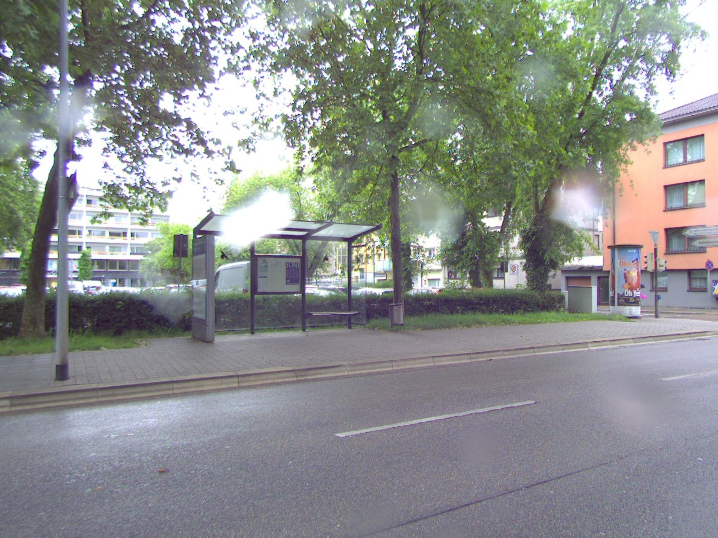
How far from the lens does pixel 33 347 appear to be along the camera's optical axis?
9213 mm

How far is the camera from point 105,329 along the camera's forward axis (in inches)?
490

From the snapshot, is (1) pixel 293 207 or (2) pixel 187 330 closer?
(2) pixel 187 330

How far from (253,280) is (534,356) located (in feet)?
23.3

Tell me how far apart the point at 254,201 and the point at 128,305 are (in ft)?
96.1

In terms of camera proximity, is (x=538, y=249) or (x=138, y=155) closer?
(x=138, y=155)

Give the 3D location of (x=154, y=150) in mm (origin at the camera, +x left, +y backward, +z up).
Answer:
(7014, -16483, 3912)

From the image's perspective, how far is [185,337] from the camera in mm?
11073

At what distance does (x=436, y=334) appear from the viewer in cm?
1222

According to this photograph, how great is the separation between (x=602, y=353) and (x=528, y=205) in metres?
15.2

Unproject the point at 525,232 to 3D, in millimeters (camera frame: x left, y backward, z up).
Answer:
(-7251, -21465, 1527)

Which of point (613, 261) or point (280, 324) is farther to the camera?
point (613, 261)

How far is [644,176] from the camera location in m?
34.1

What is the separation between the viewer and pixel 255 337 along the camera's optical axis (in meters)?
11.3

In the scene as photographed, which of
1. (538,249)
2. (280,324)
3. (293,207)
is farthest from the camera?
(293,207)

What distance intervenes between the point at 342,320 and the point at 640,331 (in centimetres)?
883

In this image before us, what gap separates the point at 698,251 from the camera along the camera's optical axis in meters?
31.4

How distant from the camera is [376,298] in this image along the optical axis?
1725 centimetres

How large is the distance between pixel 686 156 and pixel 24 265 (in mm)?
36785

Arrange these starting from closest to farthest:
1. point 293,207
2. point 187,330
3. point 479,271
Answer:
1. point 187,330
2. point 479,271
3. point 293,207

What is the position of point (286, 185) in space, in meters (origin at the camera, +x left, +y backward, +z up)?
(6.09, -40.28, 6.71)

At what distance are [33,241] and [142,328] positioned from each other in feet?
10.2

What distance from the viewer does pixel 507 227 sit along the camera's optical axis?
28938mm
